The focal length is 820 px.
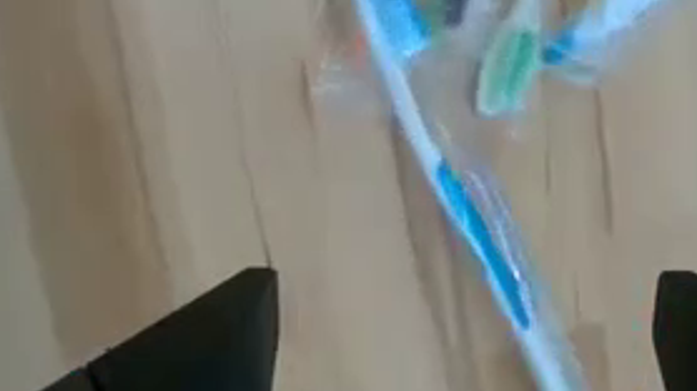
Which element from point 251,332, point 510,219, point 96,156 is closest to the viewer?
point 251,332

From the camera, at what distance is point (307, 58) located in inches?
9.70

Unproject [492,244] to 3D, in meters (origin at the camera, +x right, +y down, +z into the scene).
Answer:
(0.046, 0.015, 0.254)

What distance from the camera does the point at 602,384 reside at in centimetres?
28.4

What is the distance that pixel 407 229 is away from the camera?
26.1cm

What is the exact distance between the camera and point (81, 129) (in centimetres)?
23.8

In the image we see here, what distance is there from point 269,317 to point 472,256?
0.568ft

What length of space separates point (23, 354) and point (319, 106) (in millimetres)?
113

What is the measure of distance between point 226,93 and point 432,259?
84mm

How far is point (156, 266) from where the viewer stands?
0.812 ft

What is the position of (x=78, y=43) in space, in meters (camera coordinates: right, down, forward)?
(-0.076, -0.043, 0.234)

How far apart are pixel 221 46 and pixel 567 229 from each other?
128 mm

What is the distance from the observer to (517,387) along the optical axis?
278 mm

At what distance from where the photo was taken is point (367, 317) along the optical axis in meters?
0.263

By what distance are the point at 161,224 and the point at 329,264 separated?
53mm

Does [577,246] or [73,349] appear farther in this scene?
[577,246]

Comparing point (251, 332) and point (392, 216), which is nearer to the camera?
point (251, 332)

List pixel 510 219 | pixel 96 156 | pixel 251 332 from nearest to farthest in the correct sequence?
pixel 251 332
pixel 96 156
pixel 510 219

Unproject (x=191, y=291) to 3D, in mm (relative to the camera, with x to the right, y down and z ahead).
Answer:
(-47, 29, 251)

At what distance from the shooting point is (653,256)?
280mm

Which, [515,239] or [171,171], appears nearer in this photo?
[171,171]

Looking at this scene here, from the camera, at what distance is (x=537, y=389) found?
279 mm

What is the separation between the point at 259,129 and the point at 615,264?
0.131m
